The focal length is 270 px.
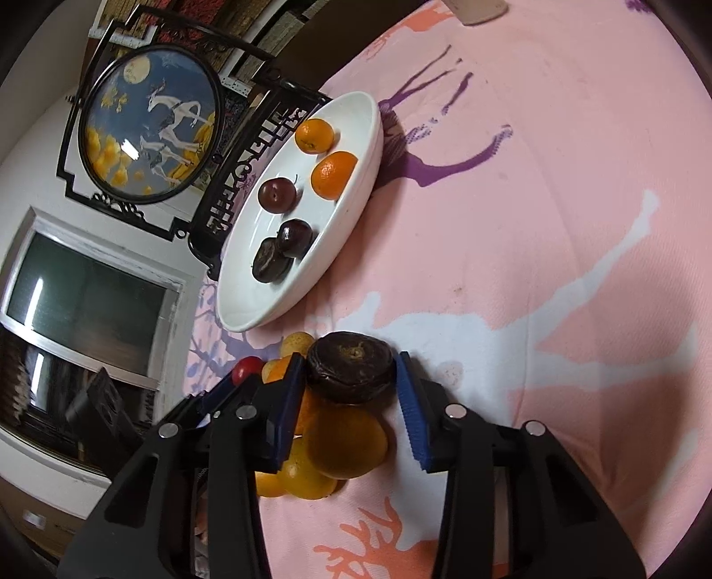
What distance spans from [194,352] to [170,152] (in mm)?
382

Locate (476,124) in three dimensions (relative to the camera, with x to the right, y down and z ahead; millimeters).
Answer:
(74, -99, 130)

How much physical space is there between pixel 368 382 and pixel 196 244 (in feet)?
1.684

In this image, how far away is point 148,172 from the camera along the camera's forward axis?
1.183ft

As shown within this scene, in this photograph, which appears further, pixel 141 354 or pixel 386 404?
pixel 141 354

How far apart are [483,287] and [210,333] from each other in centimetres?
44.2

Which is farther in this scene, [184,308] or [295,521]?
[184,308]

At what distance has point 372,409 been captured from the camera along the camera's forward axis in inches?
5.02

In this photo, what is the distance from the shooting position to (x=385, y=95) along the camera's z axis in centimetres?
22.9

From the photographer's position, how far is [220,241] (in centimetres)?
52.5

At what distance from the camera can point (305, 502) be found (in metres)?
0.135

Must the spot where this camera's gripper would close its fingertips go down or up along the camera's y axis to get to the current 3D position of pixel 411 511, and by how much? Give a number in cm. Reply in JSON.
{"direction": "down", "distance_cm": 6.1}

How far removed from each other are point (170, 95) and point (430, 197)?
0.462m

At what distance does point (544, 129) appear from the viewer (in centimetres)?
9.4

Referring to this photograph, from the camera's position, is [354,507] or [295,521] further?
[295,521]

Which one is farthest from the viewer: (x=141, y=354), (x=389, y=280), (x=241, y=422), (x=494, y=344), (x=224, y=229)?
(x=141, y=354)

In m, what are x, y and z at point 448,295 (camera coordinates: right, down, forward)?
(0.043, 0.002, 0.119)

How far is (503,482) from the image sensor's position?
6.8cm

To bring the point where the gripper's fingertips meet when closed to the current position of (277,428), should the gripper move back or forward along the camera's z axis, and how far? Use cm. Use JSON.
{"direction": "back", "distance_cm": 5.7}

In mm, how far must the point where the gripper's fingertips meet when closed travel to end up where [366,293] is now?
47

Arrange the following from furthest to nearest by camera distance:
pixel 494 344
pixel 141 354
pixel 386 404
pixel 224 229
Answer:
pixel 141 354, pixel 224 229, pixel 386 404, pixel 494 344

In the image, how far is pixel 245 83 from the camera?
0.886m

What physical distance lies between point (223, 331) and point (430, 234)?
12.62 inches

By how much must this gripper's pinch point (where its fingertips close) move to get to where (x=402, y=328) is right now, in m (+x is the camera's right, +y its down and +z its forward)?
(0.023, -0.018, 0.004)

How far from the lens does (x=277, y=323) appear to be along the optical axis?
0.749 feet

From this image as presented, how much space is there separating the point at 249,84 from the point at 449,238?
4.191 ft

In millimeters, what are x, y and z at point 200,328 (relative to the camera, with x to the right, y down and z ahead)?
(-304, 76, 483)
